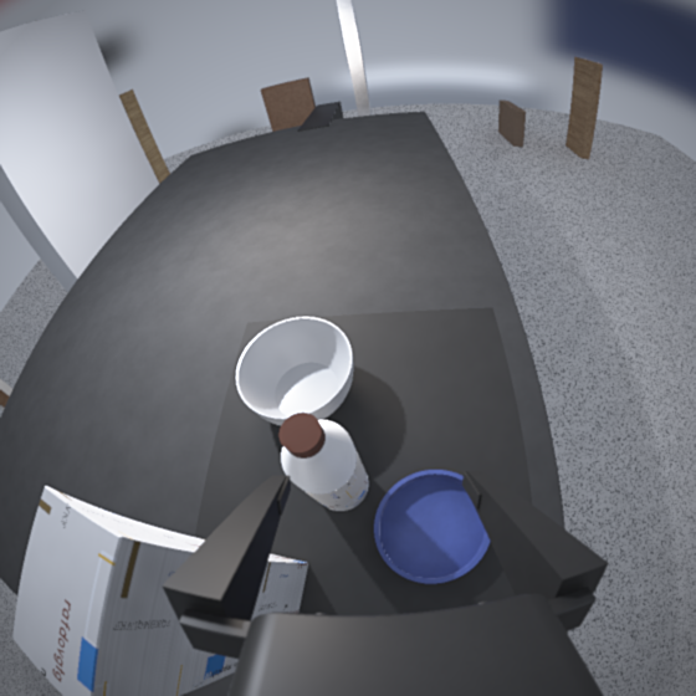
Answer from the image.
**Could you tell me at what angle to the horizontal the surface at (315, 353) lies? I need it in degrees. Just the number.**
50

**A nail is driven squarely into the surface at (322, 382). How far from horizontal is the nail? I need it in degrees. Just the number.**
90

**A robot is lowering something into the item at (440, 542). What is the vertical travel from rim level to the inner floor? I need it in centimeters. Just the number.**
1.7

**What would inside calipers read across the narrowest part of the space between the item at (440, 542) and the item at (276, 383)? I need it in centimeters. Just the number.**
10.3

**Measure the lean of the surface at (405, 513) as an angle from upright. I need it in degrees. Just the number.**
90

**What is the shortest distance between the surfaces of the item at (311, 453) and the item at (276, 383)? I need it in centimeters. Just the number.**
3.1

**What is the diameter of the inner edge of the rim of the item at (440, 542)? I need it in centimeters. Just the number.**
10.7

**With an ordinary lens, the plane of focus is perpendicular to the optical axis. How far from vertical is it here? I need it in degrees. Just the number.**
52

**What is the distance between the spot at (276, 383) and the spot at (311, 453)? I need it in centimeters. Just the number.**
22.4

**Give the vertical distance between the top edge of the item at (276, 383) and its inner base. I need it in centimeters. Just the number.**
6.1

